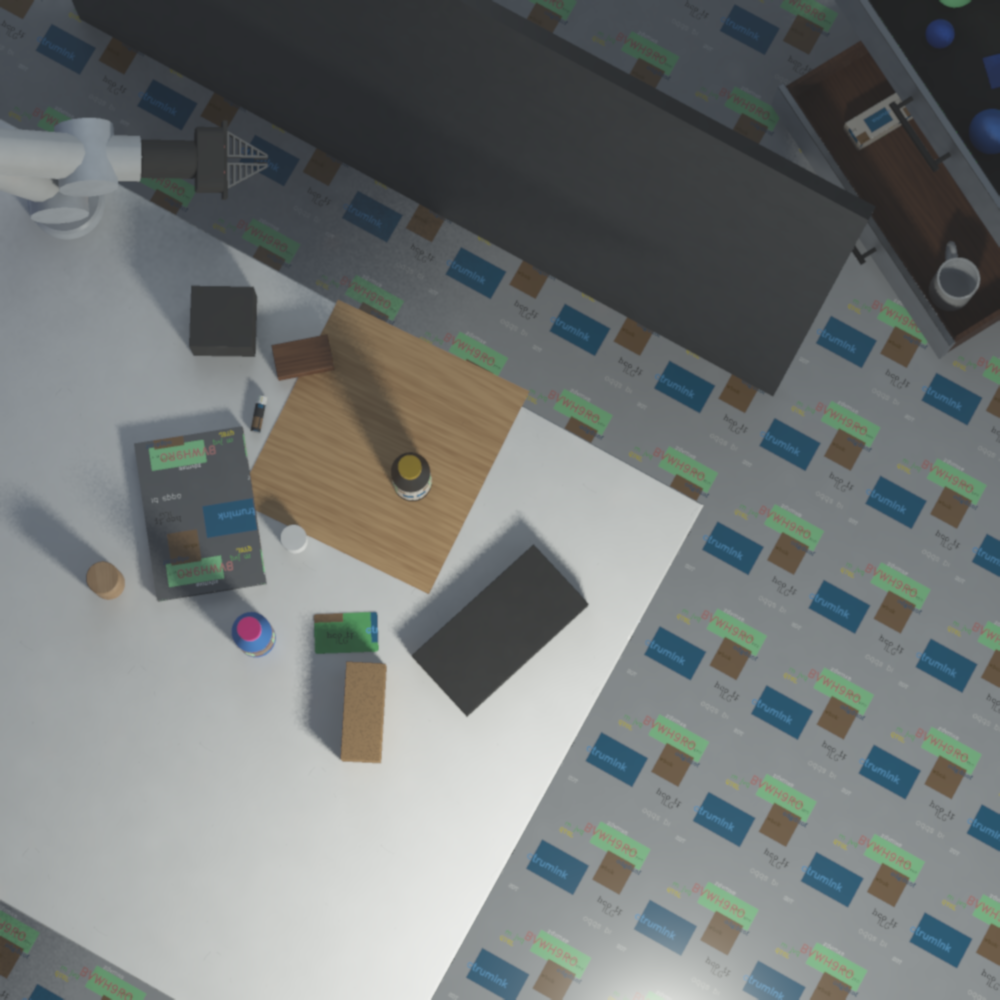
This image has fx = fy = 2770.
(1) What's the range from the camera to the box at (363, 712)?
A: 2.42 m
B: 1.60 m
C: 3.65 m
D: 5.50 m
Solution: C: 3.65 m
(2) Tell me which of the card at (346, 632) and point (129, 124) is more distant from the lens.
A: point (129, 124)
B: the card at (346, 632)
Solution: A: point (129, 124)
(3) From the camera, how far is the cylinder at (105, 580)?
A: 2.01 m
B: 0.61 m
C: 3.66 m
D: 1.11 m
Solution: C: 3.66 m
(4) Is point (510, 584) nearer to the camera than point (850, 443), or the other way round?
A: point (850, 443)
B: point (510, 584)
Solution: B: point (510, 584)
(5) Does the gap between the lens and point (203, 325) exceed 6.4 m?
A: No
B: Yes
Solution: A: No
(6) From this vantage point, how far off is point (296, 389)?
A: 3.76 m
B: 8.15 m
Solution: A: 3.76 m
